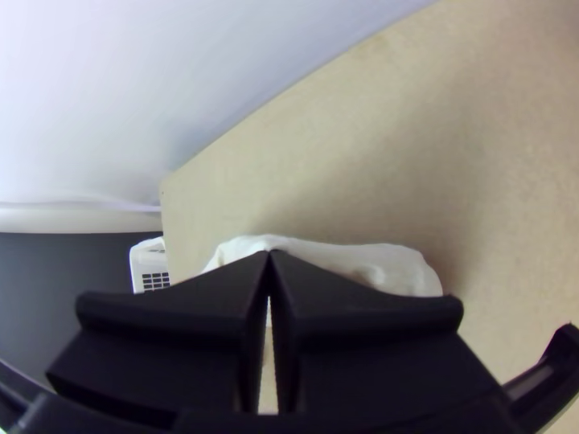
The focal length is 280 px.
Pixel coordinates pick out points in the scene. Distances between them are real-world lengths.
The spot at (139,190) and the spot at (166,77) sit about 0.565 meters from each other.
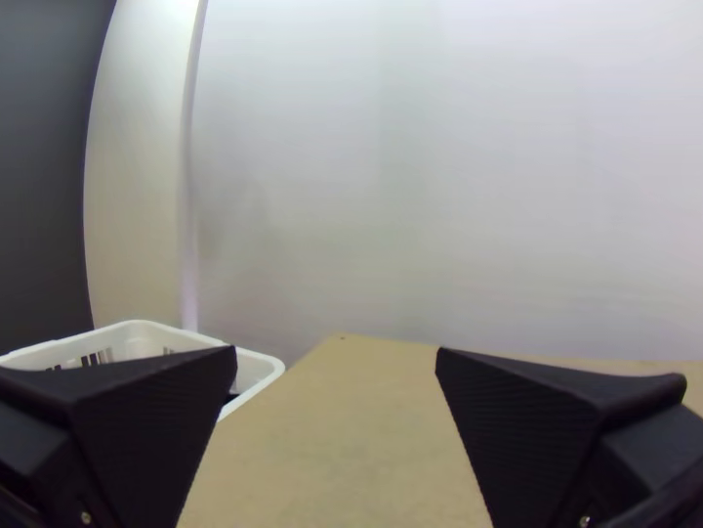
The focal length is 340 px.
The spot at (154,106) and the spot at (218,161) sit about 0.311 meters from each other.
